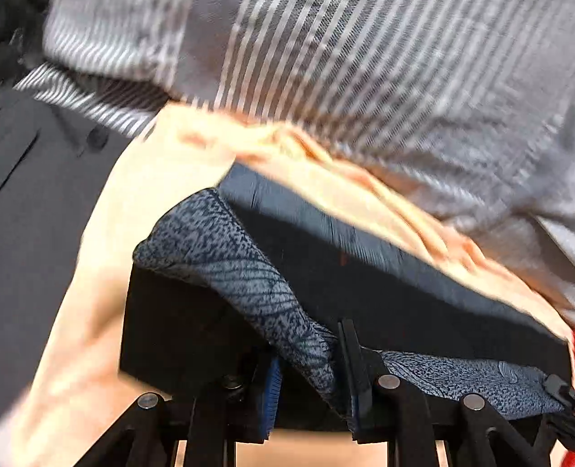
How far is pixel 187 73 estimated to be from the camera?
0.757 feet

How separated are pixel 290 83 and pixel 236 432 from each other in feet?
0.911

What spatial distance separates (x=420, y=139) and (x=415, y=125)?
17 mm

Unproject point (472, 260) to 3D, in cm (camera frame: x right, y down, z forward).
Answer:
(26.4, 3.4, 33.8)

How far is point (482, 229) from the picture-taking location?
0.315 meters

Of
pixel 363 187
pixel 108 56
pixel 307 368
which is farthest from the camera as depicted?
pixel 363 187

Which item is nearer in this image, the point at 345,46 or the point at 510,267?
the point at 345,46

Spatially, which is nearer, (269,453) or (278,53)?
(269,453)

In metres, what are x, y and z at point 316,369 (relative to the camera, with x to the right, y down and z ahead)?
(0.010, 0.047, 0.089)

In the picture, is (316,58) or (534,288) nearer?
(316,58)

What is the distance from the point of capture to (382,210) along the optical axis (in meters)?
0.296

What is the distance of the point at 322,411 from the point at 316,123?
0.261 m

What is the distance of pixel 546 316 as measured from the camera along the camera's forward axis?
35.1 cm

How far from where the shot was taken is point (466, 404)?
56 millimetres

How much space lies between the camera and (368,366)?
0.080 m

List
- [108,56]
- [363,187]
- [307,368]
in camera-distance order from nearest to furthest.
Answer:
[307,368], [108,56], [363,187]

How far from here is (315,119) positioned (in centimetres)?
27.6

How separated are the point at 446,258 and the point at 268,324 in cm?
30.6

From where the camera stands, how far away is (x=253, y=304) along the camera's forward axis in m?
0.096

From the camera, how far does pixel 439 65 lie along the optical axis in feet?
0.641

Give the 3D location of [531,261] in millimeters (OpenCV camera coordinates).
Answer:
(393, 38, 324)

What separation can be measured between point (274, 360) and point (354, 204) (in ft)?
0.734

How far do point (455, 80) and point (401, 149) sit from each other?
98mm
